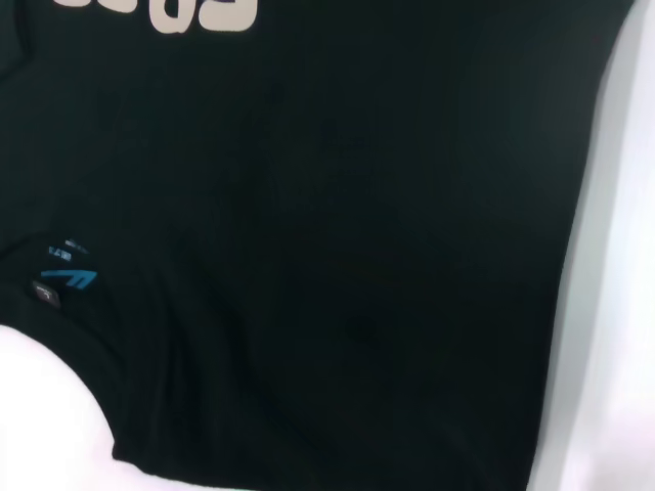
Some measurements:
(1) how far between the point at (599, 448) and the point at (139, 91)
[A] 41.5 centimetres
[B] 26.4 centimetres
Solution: [B] 26.4 centimetres
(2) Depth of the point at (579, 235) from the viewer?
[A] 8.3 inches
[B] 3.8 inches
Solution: [A] 8.3 inches
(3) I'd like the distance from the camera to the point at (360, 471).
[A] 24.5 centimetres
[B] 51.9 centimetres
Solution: [A] 24.5 centimetres
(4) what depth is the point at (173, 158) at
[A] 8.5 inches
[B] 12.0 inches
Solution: [B] 12.0 inches
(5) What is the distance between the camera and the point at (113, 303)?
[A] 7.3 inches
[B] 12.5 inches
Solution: [B] 12.5 inches
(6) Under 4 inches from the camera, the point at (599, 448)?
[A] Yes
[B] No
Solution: [B] No
